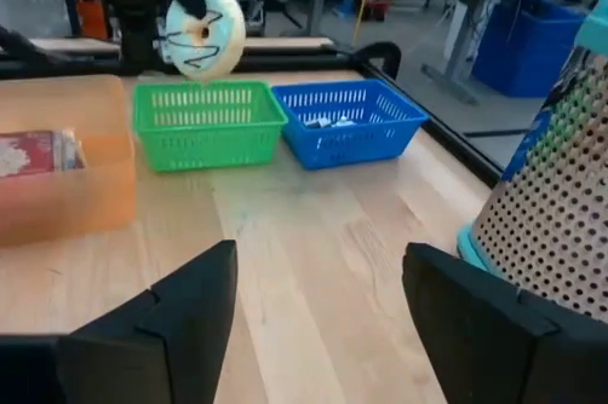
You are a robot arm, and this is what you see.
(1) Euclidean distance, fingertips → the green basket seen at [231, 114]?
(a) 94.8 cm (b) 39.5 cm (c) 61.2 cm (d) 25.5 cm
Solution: b
